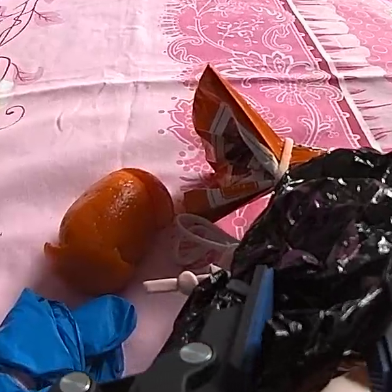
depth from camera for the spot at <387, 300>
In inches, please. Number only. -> 3.4
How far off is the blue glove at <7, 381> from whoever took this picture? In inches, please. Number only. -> 5.1
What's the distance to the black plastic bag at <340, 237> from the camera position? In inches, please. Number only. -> 4.1
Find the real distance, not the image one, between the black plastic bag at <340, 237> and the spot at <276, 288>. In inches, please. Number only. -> 0.9
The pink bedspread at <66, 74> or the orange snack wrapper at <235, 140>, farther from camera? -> pink bedspread
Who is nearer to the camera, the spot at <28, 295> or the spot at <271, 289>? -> spot at <271, 289>
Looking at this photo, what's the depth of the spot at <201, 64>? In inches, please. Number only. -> 12.5
